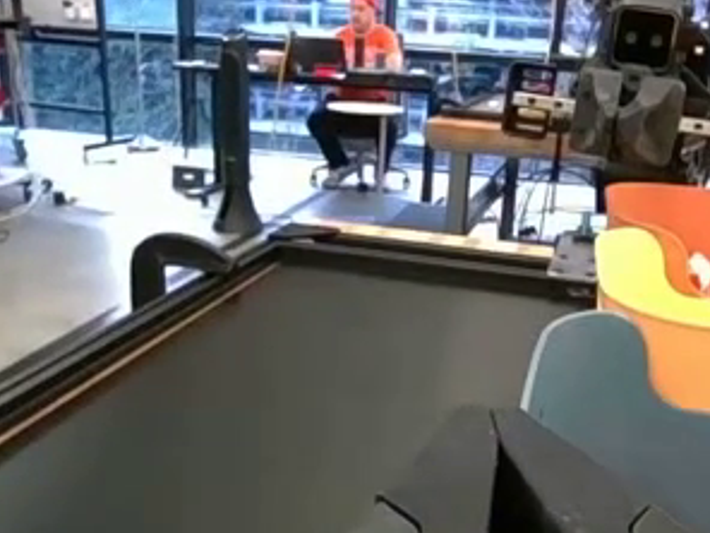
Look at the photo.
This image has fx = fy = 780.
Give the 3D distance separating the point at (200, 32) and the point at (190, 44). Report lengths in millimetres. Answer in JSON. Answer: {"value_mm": 75}
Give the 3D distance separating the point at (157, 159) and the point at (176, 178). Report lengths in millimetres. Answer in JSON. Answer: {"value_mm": 385}
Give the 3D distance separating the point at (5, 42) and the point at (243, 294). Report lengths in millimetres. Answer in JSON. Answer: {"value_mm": 3853}
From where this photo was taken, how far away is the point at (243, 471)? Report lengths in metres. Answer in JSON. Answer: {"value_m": 0.493}
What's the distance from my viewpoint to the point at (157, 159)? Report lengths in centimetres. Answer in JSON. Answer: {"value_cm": 413.2}
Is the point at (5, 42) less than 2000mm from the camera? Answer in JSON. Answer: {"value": false}
